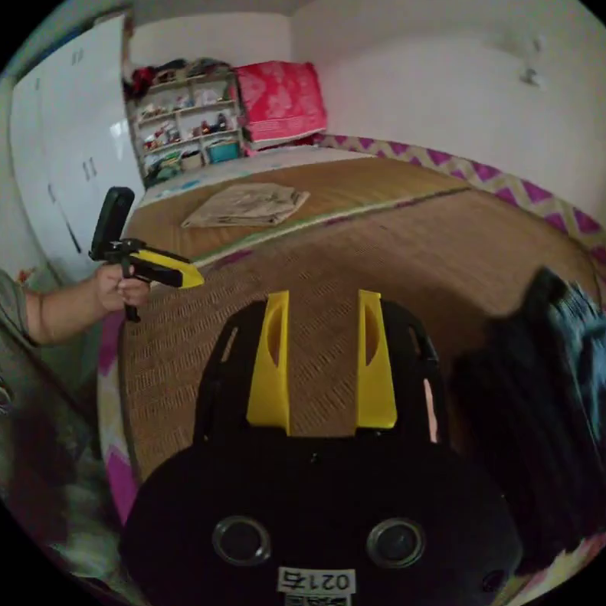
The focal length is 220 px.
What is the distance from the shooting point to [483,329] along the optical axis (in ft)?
1.002

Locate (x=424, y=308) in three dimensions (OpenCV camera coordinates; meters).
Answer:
(0.220, 0.012, 0.357)

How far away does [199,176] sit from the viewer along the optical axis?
151.9cm

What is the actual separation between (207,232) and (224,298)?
1.156 feet

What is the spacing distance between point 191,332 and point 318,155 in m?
1.824

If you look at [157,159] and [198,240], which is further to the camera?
[157,159]

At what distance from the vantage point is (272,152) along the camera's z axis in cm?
198.5

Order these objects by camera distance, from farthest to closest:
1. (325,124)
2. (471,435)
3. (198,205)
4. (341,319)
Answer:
1. (325,124)
2. (198,205)
3. (341,319)
4. (471,435)

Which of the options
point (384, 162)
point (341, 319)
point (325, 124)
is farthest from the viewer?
point (325, 124)

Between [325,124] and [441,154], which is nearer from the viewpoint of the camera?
[441,154]

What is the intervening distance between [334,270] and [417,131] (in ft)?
5.352

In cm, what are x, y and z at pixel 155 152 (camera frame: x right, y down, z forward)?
(-169.6, -162.6, 175.7)

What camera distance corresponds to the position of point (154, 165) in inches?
71.08

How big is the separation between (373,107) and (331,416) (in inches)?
87.87

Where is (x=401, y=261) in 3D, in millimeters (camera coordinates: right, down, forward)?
(226, -94, 459)

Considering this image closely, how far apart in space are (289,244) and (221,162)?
2.203 metres

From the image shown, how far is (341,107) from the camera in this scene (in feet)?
5.347

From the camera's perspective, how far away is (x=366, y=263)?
18.23 inches

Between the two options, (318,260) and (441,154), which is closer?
(318,260)

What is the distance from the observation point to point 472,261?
1.451 ft

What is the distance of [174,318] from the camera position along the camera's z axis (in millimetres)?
393

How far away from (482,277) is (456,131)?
1.374 meters

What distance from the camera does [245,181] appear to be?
1.115 meters
